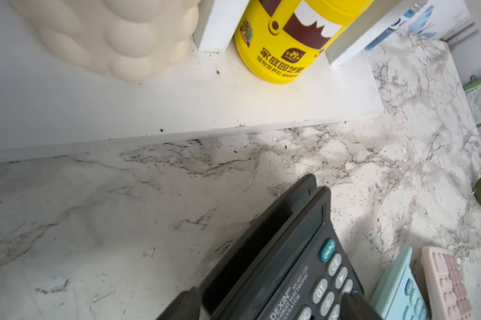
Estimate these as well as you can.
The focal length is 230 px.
(1) From the wrist camera's view, which side of the cream vase at <110, 21> faces toward the gripper: right or left?
Solution: right
(2) If an outpainting tool extended the scene outward past the black calculator at <292, 282>, away from the cream vase at <110, 21>, which border would grow, left or right?
Solution: right
(3) If objects in the photo were listed from top to bottom, which of the black calculator at <292, 282> or the cream vase at <110, 21> would come later?
Solution: the black calculator
